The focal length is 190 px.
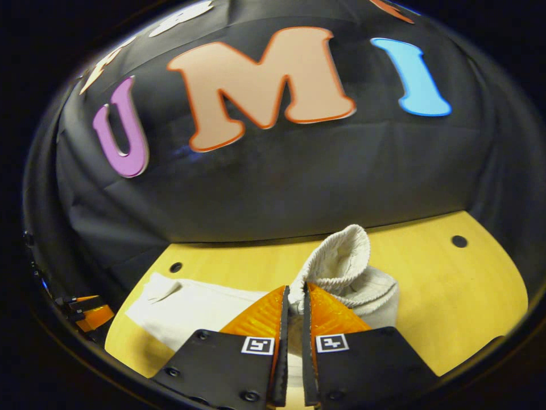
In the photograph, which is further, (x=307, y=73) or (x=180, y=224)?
(x=180, y=224)

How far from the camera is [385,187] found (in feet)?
1.051

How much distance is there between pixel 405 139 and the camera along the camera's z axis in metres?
0.261

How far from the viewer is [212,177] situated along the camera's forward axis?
14.35 inches

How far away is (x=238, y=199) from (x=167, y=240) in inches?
13.05

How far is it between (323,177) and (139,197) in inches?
19.51

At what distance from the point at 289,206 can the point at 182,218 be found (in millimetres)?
287

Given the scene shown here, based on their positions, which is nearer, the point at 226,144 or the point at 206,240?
the point at 226,144

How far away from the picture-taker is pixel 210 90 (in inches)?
10.26

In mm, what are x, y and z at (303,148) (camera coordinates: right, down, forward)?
(52, -114, 308)

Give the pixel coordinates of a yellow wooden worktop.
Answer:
(464, 296)

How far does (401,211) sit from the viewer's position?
34.7 centimetres

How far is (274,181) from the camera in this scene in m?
0.351

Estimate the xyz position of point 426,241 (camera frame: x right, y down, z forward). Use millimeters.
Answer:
(357, 96, 307)

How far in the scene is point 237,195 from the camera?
1.247 ft

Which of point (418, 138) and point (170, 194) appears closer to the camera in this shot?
point (418, 138)

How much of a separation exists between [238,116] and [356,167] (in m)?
0.243

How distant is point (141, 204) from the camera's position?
438 millimetres
